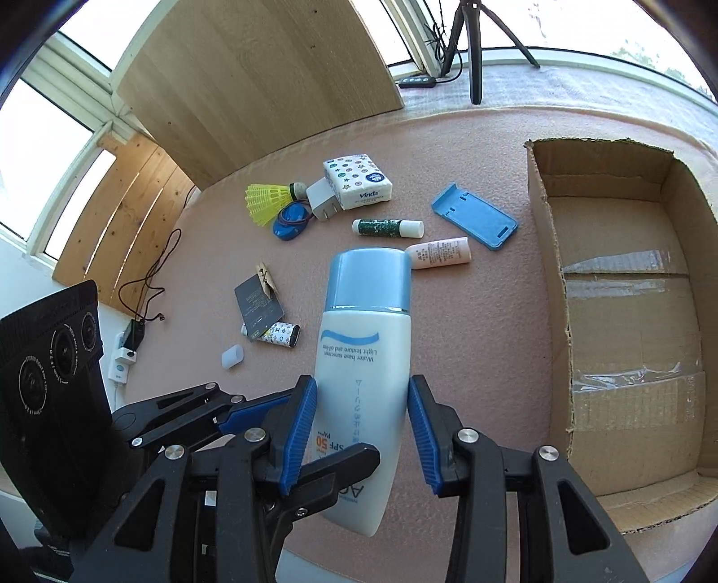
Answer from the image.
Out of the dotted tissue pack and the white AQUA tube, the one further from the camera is the dotted tissue pack.
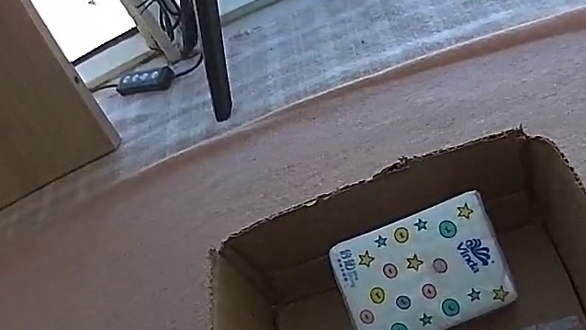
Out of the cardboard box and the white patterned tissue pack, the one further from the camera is the cardboard box.
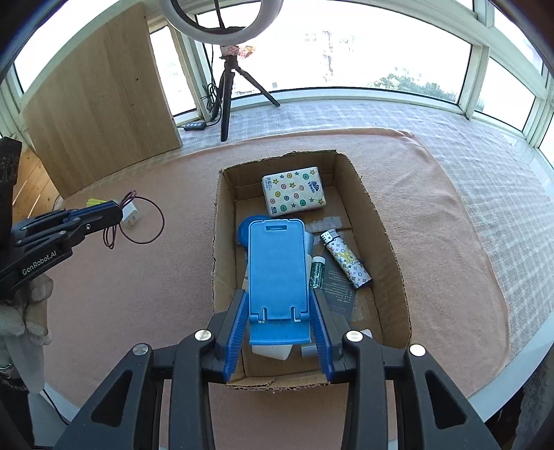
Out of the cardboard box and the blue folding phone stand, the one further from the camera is the cardboard box.
